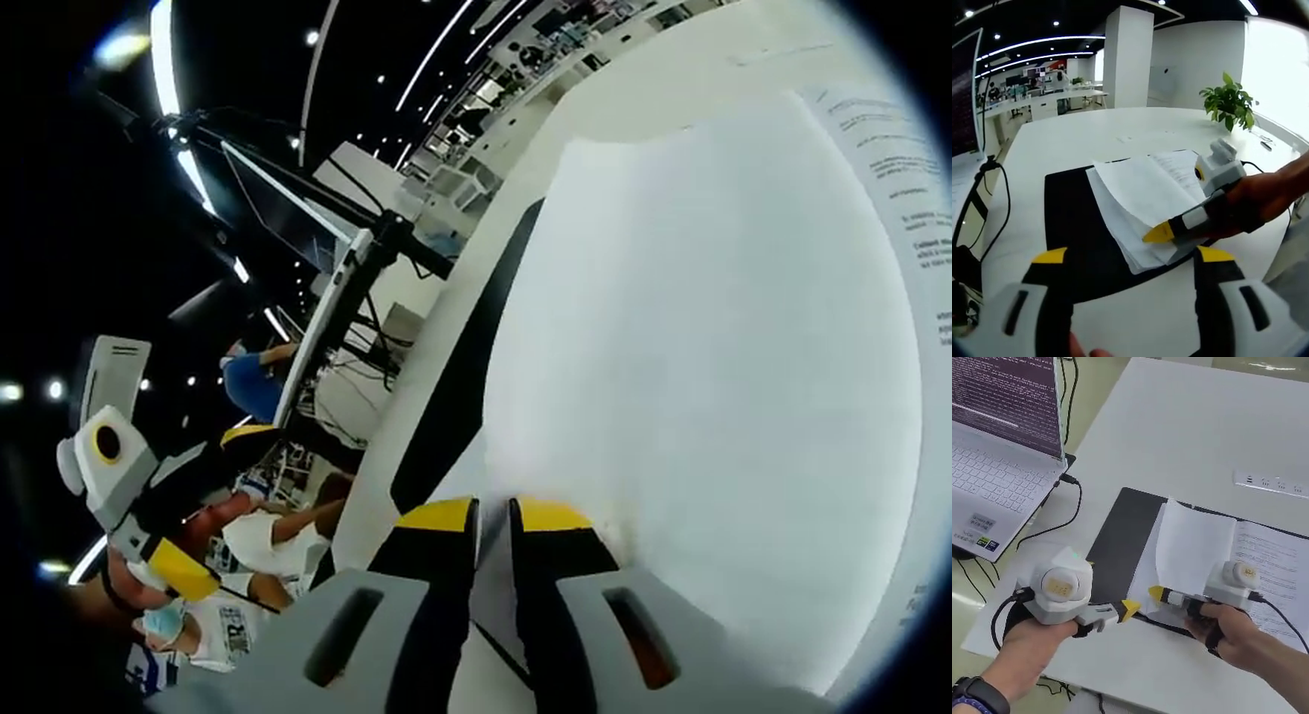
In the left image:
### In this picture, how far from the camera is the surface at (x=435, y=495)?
About 18.2cm.

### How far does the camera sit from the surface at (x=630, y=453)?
About 9.2cm.

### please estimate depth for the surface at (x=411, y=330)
About 171.2cm.

